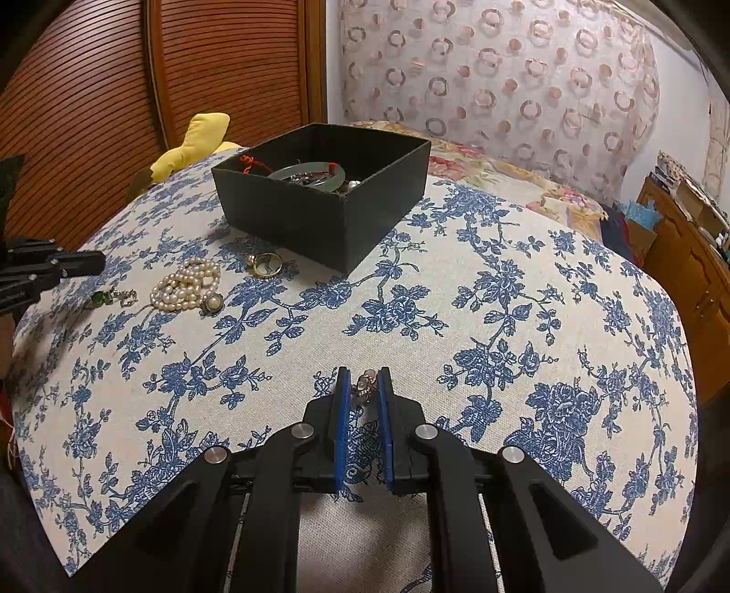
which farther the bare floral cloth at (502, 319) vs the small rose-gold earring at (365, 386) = The bare floral cloth.
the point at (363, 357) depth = 14 centimeters.
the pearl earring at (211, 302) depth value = 16 centimeters.
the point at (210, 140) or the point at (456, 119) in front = The point at (210, 140).
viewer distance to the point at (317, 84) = 121 centimeters.
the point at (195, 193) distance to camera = 27 centimeters.
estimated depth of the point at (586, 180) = 134 centimeters.
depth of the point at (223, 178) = 17 centimeters.
